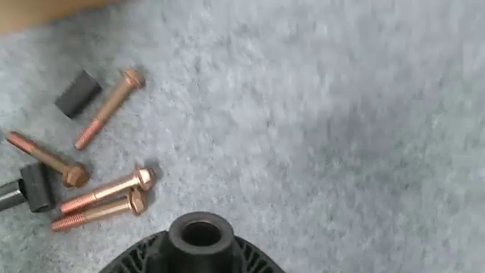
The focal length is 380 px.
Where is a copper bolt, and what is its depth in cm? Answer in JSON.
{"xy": [132, 79], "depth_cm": 28.8}
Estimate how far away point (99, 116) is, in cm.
29.0
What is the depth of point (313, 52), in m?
0.290
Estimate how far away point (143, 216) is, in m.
0.286
